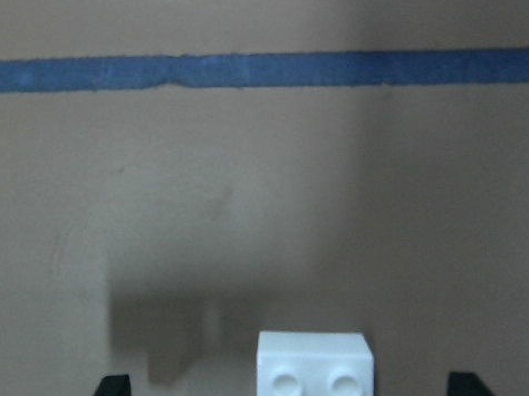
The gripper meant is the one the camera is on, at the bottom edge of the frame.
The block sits 18 mm from the gripper's fingertips.
